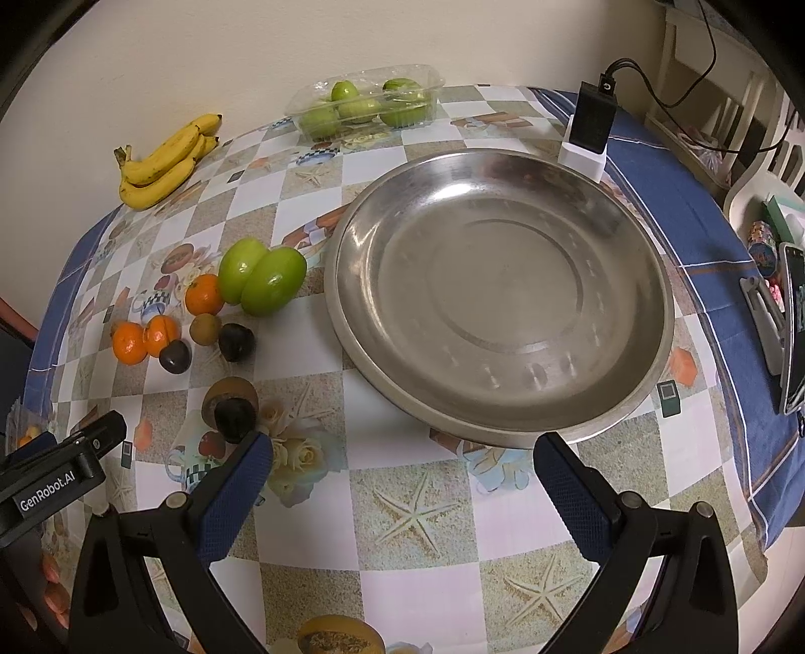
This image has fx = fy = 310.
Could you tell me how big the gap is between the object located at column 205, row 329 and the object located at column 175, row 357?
0.01m.
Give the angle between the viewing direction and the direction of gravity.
28°.
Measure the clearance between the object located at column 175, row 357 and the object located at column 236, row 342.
0.04m.
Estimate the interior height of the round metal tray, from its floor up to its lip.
0.03m.
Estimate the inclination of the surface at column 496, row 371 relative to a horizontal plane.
1°.
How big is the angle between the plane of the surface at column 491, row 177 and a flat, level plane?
53°.
